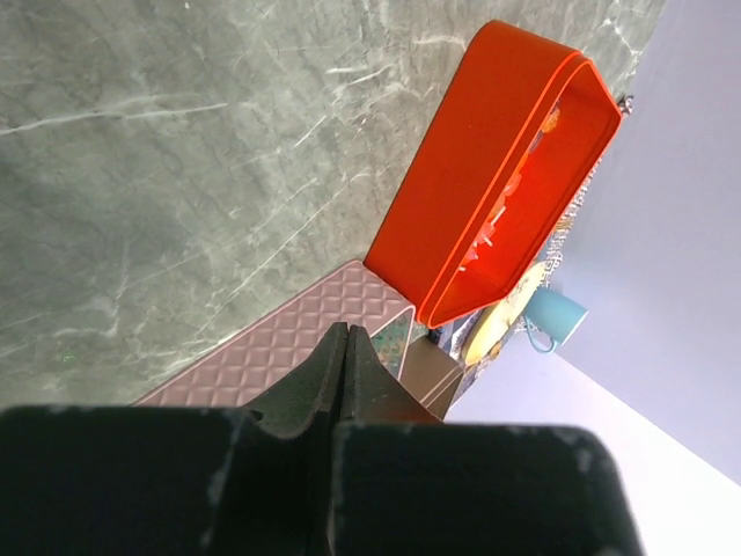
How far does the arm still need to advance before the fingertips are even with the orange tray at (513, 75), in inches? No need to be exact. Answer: 6 inches
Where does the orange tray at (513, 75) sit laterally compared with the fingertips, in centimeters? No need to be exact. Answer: right 8 centimeters
